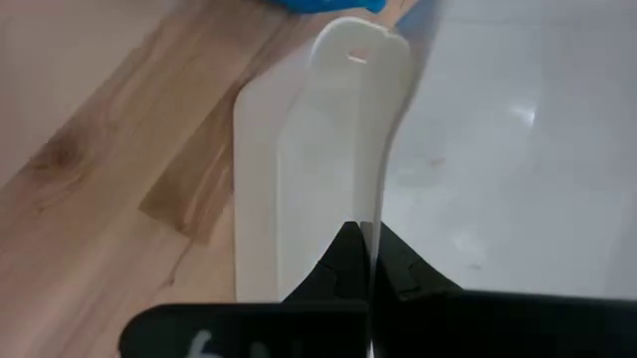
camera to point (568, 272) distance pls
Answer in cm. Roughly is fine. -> 21cm
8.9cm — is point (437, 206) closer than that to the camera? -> no
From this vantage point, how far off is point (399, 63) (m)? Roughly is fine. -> 0.19m
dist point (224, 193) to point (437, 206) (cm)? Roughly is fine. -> 13cm
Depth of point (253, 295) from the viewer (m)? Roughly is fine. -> 0.18m
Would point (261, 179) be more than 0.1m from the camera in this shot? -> yes
